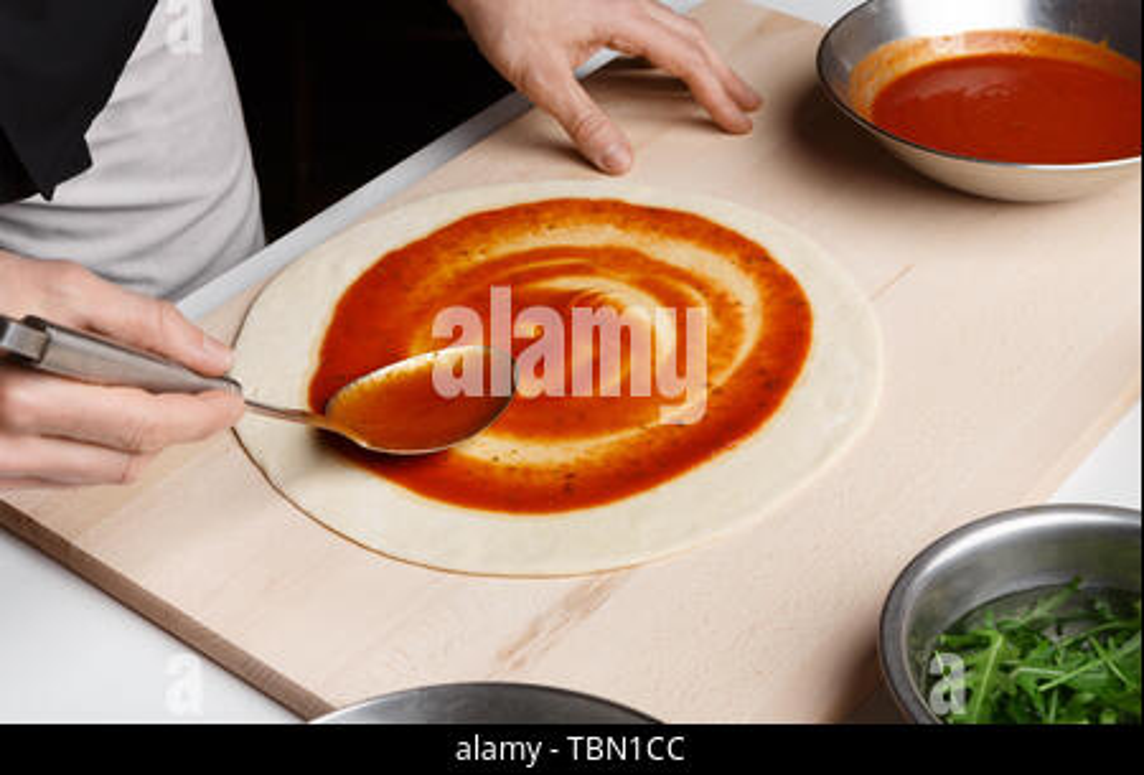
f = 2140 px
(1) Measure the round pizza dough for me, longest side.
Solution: approximately 0.295 m
